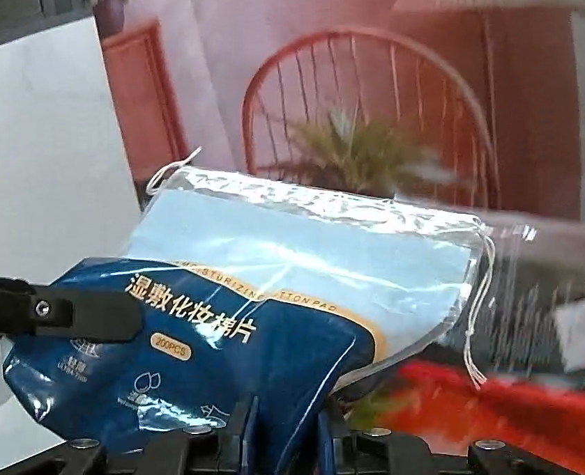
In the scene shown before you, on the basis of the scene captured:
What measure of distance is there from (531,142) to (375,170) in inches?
9.11

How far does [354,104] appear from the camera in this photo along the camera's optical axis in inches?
28.16

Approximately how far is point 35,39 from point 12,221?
17.50 inches

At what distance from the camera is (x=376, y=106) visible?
0.697 meters

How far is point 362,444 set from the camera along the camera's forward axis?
9.3cm

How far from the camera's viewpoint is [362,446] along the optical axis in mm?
93

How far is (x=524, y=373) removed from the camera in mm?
382

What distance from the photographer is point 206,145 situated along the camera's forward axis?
919 mm

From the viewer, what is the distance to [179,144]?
37.63 inches

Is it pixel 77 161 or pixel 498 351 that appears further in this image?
pixel 77 161

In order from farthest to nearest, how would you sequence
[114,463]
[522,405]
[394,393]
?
[394,393] > [522,405] > [114,463]

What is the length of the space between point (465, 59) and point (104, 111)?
0.882m

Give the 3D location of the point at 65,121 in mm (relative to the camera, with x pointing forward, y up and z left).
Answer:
(1154, 288, 541)

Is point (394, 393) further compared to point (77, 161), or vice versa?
point (77, 161)

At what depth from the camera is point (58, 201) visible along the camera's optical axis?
117.9 cm

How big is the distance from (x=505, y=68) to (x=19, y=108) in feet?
3.435

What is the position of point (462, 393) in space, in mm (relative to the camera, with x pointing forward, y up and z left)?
(249, -78, -87)

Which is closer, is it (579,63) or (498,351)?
(498,351)

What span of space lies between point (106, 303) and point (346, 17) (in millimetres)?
615

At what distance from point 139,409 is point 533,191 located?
59.2cm

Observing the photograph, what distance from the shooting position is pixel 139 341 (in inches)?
6.05

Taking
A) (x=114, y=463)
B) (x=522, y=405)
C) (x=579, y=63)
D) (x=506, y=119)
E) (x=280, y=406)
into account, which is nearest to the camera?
(x=114, y=463)

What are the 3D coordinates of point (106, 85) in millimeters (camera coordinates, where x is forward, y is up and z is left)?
(1167, 373, 443)
